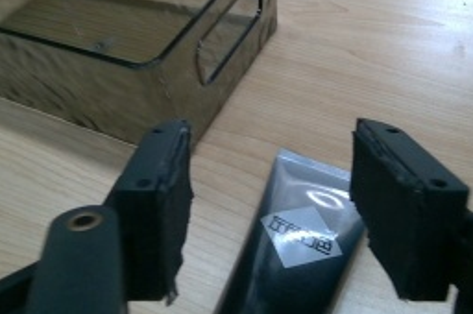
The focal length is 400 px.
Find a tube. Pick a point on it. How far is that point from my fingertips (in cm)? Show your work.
Where the fingertips would meet: pixel (269, 150), depth: about 11.2 cm
Tube: pixel (291, 263), depth: about 17.4 cm
Ahead = object depth - fingertip depth = 17.4 - 11.2 = 6.2 cm
Right of the fingertips: about 1.4 cm
Down from the fingertips: about 5.2 cm
Total distance = sqrt(ahead^2 + right^2 + down^2) = sqrt(6.2^2 + 1.4^2 + 5.2^2) = 8.2 cm
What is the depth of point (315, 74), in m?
0.278
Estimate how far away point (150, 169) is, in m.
0.078
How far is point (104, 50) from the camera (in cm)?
32.8
